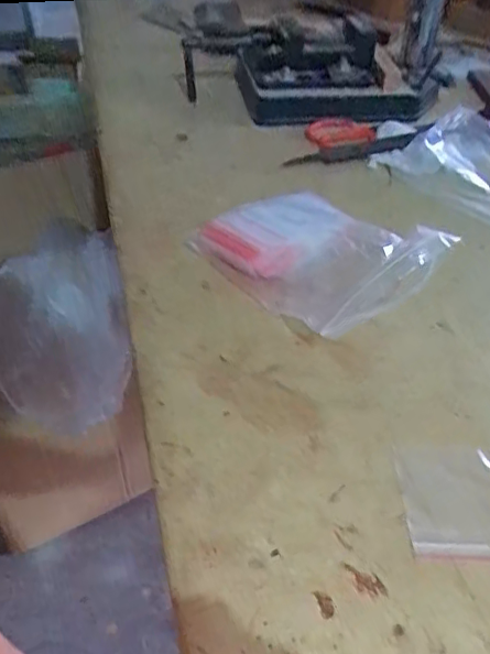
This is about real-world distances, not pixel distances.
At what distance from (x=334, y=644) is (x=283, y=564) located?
4.9cm

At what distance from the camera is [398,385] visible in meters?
0.439

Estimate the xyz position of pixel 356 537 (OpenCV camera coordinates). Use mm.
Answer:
(61, 117, 338)

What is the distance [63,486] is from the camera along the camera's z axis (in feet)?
3.469

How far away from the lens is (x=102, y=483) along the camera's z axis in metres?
1.087

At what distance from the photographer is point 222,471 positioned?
0.371 meters

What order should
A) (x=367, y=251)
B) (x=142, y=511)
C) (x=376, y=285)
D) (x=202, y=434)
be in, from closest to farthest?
(x=202, y=434) → (x=376, y=285) → (x=367, y=251) → (x=142, y=511)

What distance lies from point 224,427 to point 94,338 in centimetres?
45.4

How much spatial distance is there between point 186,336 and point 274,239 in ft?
0.409

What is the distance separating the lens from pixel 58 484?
1050mm

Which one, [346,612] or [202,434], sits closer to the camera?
[346,612]

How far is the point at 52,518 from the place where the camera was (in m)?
1.111

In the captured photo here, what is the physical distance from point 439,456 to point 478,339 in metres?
0.130

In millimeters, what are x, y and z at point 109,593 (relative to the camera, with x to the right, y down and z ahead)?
(-228, 449, 1032)

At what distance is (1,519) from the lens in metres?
1.091

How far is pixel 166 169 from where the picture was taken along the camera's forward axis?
777 millimetres

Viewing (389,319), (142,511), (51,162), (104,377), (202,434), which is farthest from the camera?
(51,162)

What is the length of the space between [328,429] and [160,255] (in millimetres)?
230

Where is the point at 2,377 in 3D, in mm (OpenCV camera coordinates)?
(-318, 66, 819)

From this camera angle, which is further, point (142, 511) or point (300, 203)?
point (142, 511)

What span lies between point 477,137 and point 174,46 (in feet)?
1.387

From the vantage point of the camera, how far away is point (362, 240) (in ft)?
1.824

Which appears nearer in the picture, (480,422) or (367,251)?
(480,422)
